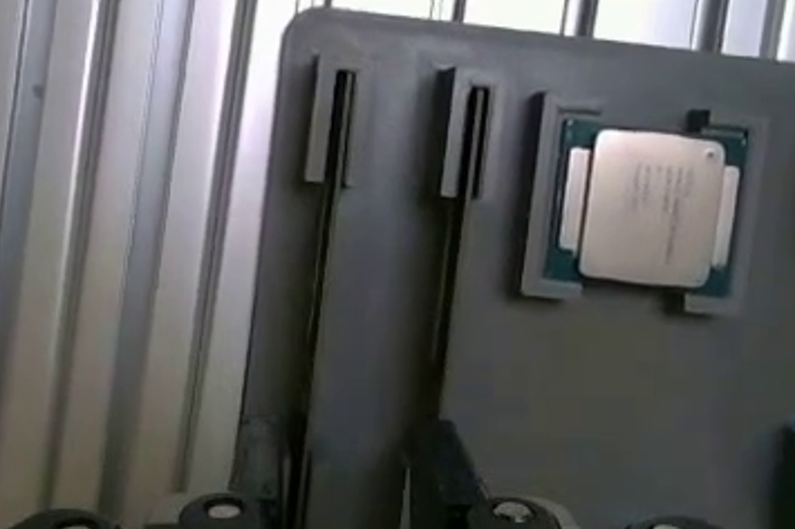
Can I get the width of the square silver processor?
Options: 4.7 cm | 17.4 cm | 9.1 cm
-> 4.7 cm
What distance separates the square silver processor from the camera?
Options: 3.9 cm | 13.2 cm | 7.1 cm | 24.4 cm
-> 24.4 cm
